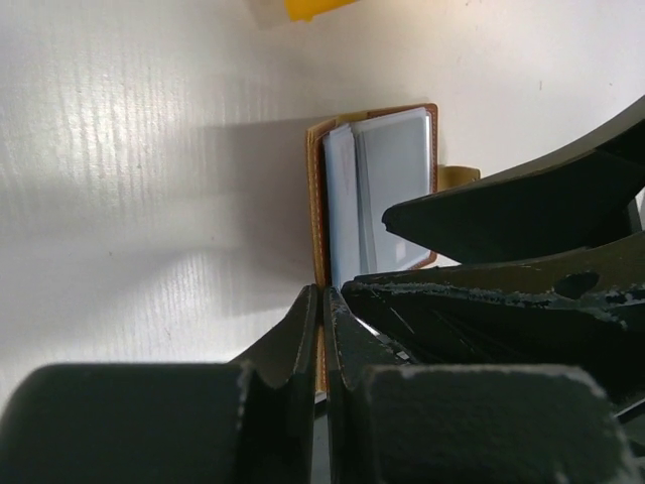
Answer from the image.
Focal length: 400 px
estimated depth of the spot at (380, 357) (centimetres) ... 8.1
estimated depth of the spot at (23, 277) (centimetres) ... 13.6
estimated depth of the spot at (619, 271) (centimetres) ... 8.8
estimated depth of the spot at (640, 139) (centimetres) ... 12.4
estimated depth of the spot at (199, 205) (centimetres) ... 16.7
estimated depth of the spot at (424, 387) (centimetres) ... 3.1
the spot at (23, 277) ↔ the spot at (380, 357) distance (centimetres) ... 12.9
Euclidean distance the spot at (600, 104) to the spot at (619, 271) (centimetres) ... 40.9
